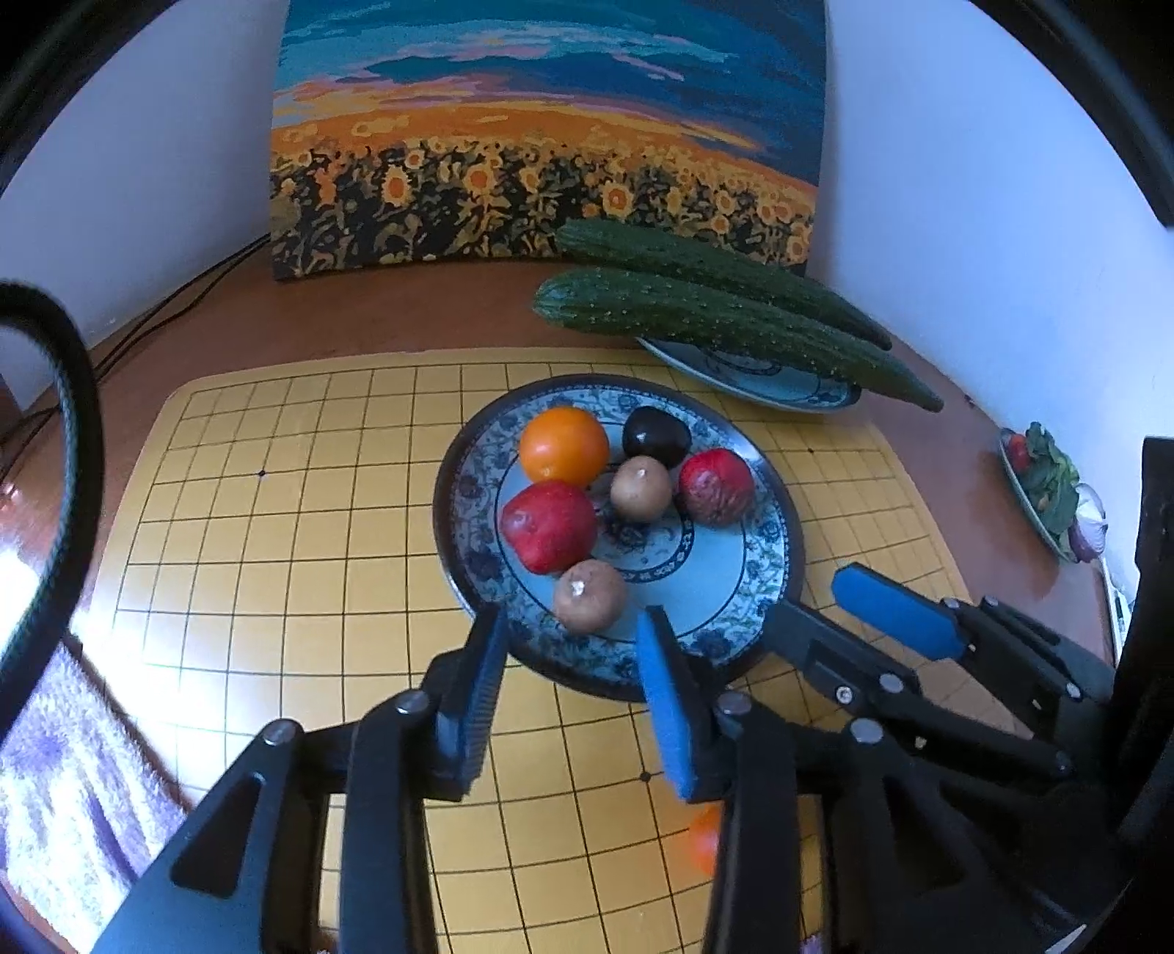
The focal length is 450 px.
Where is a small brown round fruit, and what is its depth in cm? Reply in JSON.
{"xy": [593, 591], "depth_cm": 13.6}
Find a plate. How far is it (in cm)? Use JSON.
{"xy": [715, 581], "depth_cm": 16.9}
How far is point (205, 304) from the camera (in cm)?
25.1
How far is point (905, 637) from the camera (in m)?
0.121
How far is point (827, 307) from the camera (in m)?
0.271
